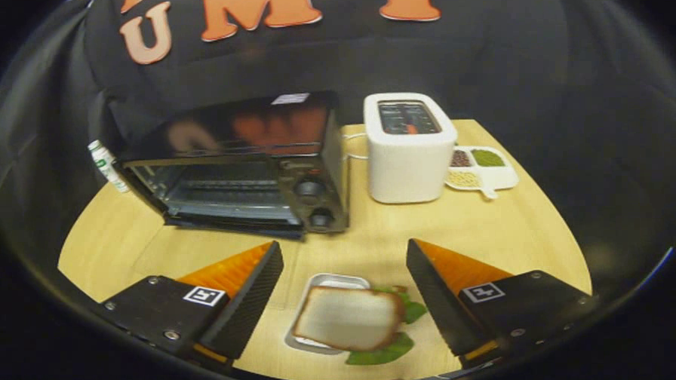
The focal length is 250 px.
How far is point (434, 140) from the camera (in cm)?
31.3
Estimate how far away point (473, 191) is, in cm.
42.3
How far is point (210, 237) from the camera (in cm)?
38.7
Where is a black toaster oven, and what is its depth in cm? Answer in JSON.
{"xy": [256, 188], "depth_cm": 41.9}
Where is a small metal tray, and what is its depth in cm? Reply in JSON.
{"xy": [329, 280], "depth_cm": 28.7}
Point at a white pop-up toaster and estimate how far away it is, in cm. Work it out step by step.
Pixel: (410, 130)
Edges: (368, 149), (454, 145)
Apparent span = sqrt((454 - 368)^2 + (149 - 145)^2) = 86 px
True span ≈ 12.0 cm
Distance = focal length * true span / apparent span = 250 * 12.0 / 86 = 34.9 cm
